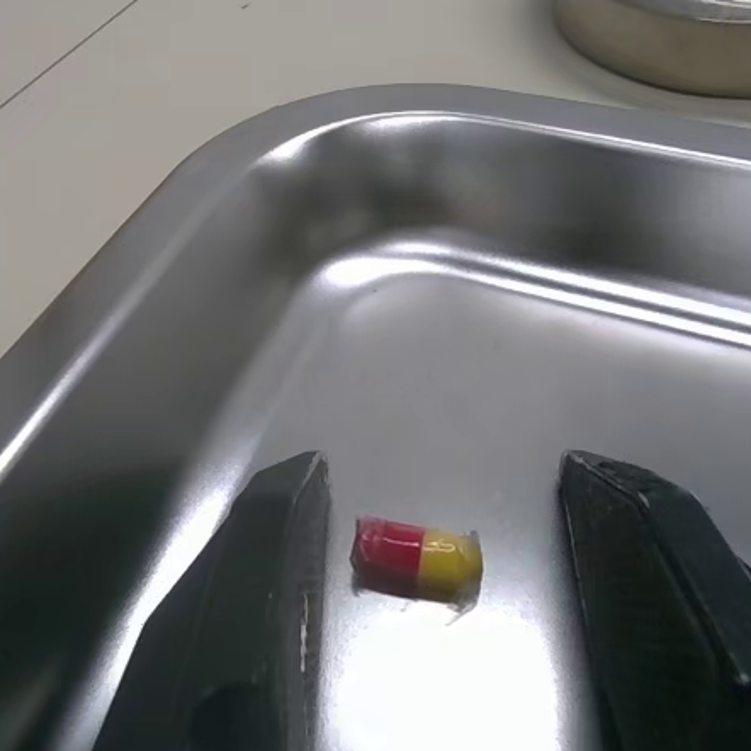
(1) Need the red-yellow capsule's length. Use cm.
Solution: 1.8 cm
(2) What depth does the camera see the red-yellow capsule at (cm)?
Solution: 9.1 cm
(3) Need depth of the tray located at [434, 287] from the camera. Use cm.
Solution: 12.9 cm
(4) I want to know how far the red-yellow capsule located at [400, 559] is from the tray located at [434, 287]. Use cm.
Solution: 5.9 cm
